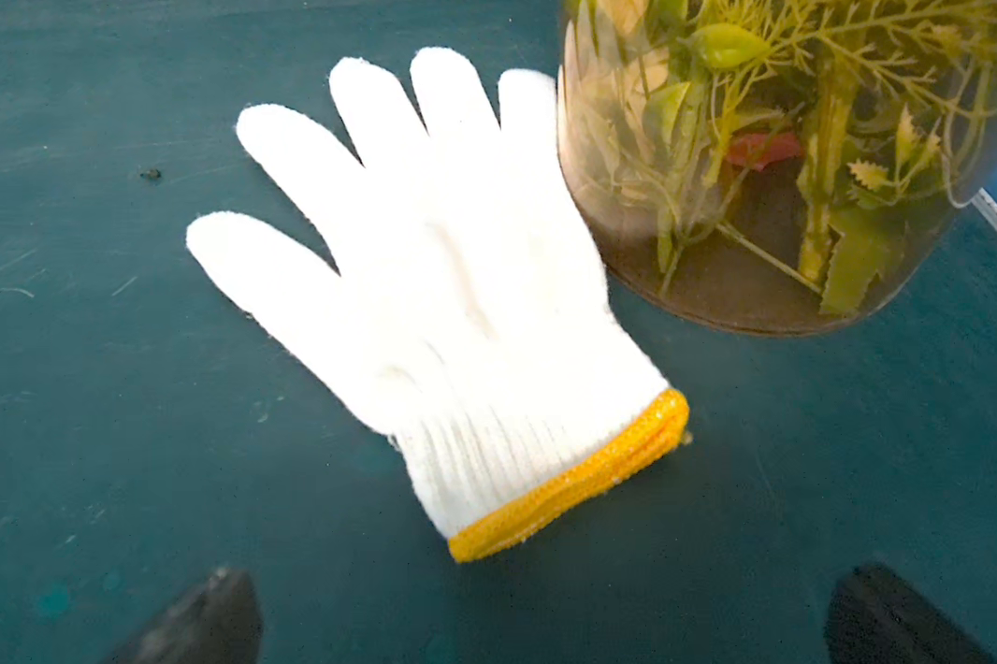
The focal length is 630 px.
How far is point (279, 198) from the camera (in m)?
0.26
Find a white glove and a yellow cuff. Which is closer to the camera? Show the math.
White glove: at (459, 332), depth ≈ 21.0 cm
Yellow cuff: at (646, 441), depth ≈ 18.1 cm
Comparison: 18.1 < 21.0
Answer: yellow cuff
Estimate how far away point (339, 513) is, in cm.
17.7
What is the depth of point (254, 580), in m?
0.17
